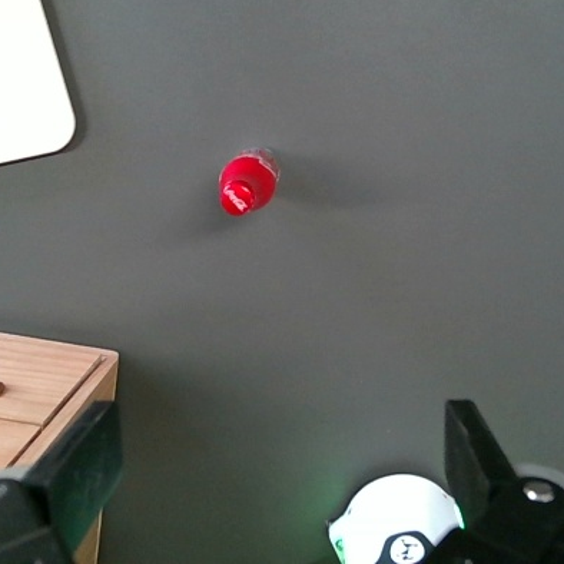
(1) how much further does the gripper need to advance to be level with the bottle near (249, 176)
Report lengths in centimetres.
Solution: 35.8 centimetres
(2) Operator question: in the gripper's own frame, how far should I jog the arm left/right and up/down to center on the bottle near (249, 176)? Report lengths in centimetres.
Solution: left 4.8 centimetres; up 4.9 centimetres
